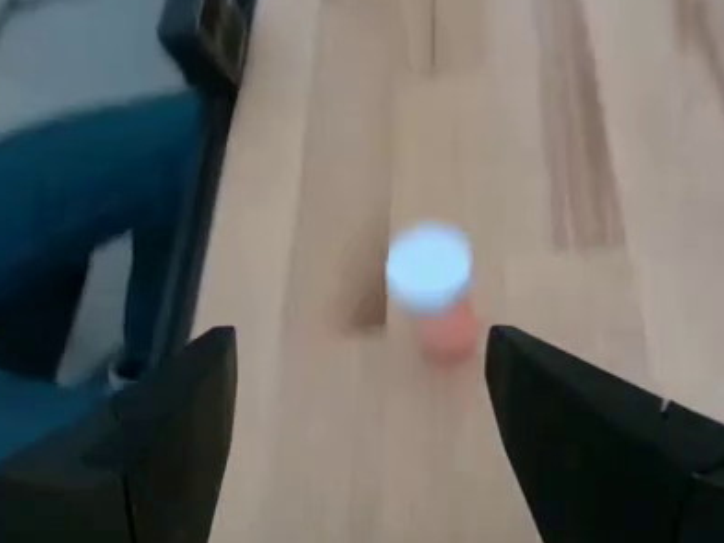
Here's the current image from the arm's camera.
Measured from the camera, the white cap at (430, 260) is eighteen centimetres away.
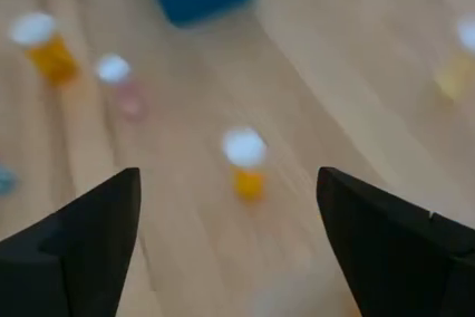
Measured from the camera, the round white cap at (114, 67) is thirty-one centimetres away.
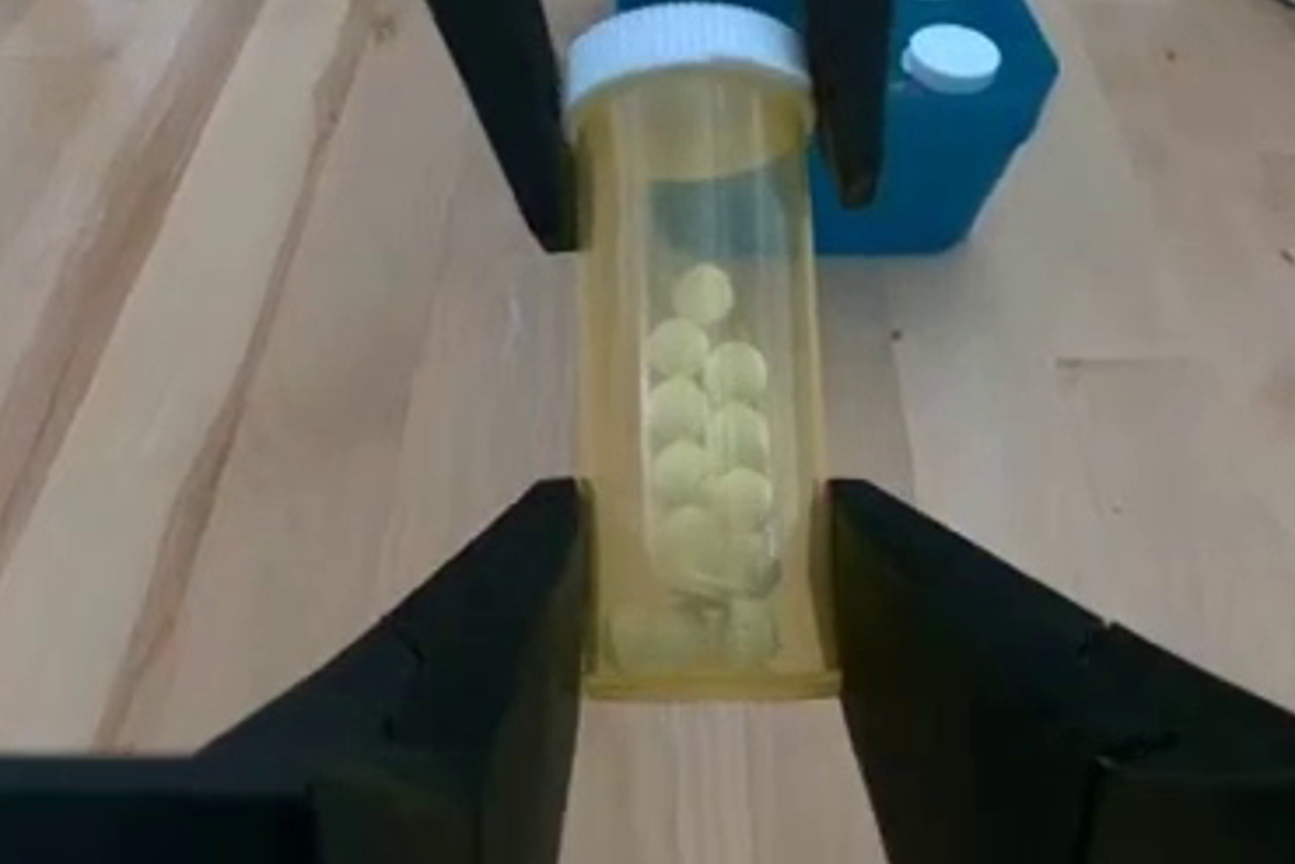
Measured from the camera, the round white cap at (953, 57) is thirty-three centimetres away.
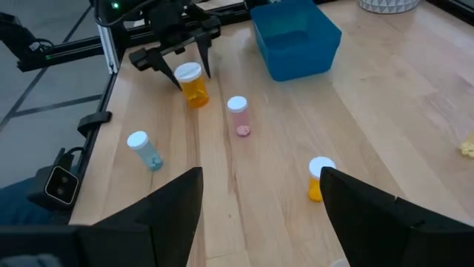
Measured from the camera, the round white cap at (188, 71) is thirty-nine centimetres away.
